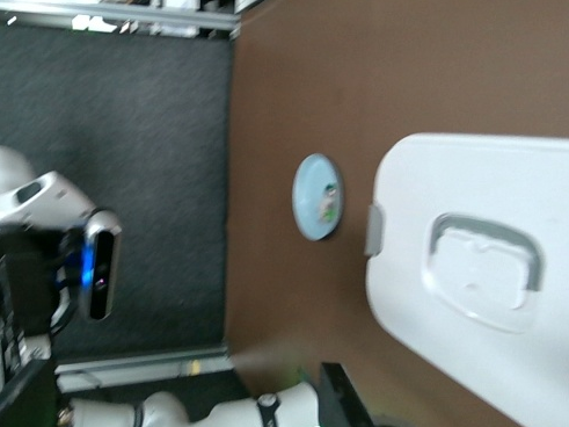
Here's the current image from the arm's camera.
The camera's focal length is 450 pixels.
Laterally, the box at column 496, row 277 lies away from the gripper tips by 26 cm right.
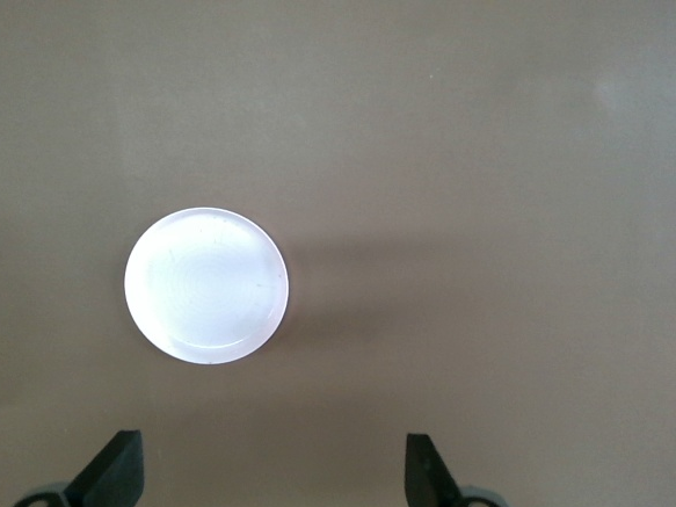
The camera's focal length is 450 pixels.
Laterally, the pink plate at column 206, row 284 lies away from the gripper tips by 10 cm left.
